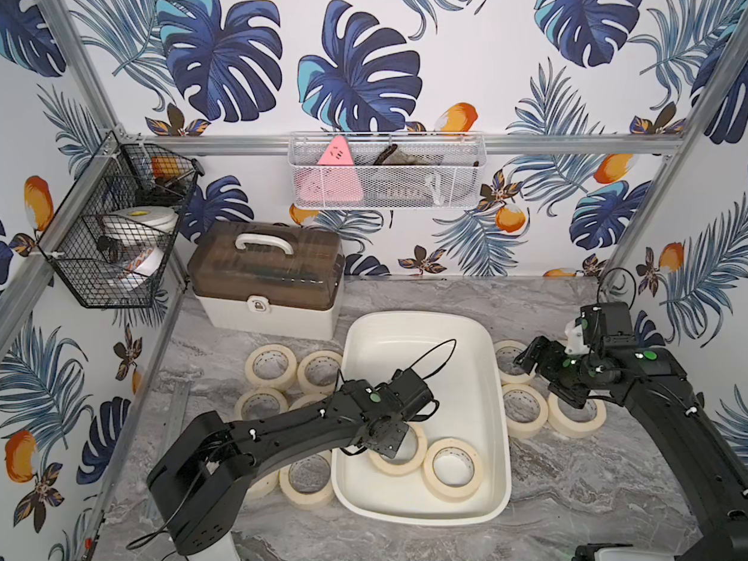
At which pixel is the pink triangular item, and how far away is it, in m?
(336, 180), 0.886 m
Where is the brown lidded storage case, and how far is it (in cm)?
(253, 278), 99.6 cm
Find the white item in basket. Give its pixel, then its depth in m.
(145, 232), 0.819 m
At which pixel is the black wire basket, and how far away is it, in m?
(109, 248), 0.951 m
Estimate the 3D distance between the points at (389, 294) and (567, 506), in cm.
64.1
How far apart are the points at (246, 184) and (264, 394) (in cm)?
49.2
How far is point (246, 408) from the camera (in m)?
0.955
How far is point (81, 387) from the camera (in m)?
0.858
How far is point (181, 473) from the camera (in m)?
0.482
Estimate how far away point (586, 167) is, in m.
1.008
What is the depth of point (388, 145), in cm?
92.5
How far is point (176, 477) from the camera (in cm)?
47.6
